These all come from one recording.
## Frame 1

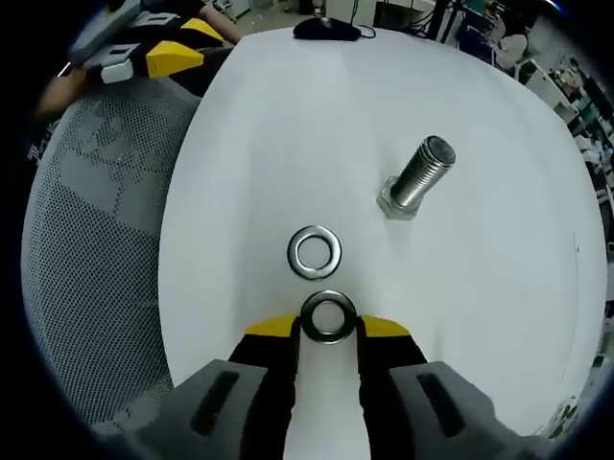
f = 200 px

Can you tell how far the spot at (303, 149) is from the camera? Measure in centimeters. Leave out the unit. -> 15.7
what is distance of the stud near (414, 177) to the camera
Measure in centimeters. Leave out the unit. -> 9.7
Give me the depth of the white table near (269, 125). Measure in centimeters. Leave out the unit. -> 16.7
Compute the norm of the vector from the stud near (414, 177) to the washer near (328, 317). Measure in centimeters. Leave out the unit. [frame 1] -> 9.9
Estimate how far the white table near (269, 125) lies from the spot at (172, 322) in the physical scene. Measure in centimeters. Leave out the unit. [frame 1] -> 19.6
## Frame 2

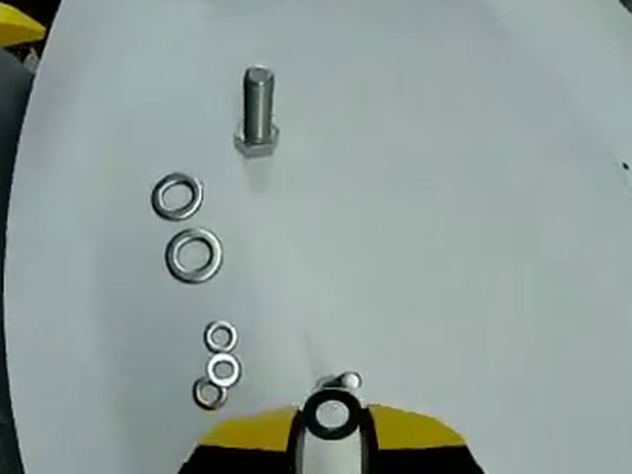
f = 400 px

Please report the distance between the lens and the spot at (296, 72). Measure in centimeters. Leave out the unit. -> 32.4
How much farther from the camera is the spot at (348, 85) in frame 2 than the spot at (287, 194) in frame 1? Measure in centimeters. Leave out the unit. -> 17.6
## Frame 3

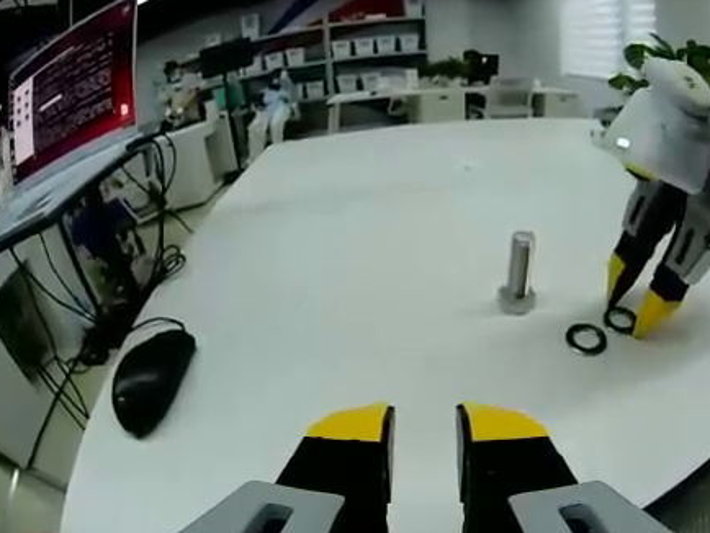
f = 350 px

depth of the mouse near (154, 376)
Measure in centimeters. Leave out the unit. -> 24.2
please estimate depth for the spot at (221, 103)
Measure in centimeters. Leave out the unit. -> 376.6
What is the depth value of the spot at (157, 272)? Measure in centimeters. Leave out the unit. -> 41.8
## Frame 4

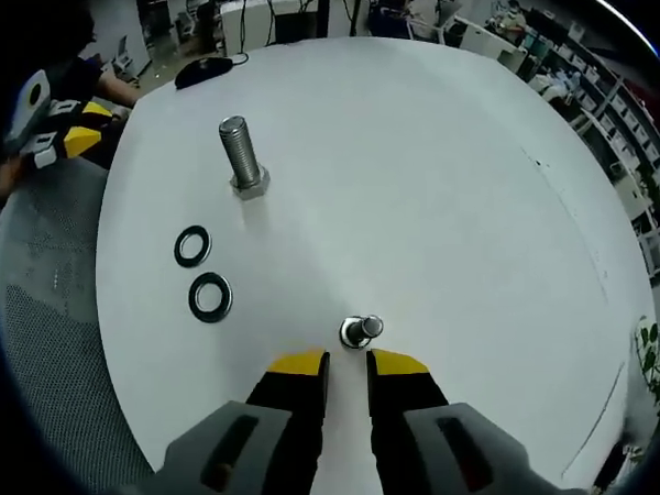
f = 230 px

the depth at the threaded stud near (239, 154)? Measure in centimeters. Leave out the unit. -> 14.3
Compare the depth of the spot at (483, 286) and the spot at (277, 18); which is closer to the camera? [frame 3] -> spot at (483, 286)
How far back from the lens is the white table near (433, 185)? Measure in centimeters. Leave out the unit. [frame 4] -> 19.2
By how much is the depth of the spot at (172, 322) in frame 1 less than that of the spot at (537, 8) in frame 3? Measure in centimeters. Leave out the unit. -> 337.9
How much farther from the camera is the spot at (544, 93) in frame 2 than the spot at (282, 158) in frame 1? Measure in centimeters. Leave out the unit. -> 21.3
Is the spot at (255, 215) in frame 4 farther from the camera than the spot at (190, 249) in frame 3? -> No.
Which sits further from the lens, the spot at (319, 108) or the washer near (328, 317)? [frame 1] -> spot at (319, 108)
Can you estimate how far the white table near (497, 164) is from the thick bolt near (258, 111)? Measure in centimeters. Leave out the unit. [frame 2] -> 19.9
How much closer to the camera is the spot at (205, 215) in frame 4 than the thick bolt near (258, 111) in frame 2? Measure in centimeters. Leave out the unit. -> 7.1
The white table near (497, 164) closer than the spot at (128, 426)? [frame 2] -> No.
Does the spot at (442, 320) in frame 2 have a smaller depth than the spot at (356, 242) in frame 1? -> No.
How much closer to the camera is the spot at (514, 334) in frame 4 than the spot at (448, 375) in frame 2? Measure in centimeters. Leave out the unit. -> 8.5
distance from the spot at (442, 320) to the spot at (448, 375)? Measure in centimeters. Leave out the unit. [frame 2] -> 3.5
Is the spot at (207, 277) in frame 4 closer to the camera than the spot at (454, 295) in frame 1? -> No.
